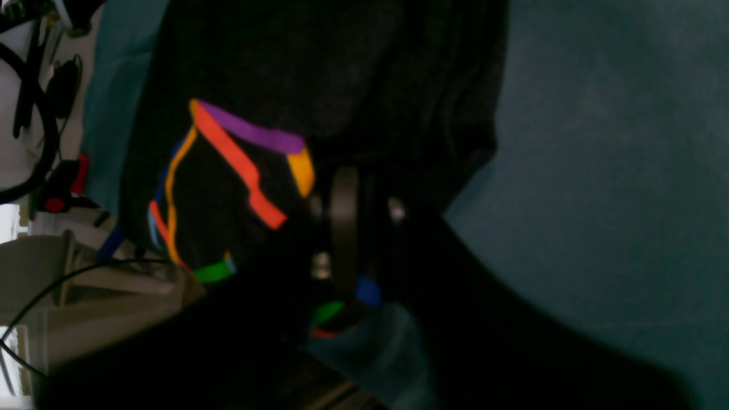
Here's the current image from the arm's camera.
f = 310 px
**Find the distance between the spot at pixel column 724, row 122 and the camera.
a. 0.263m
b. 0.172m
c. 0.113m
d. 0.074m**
d.

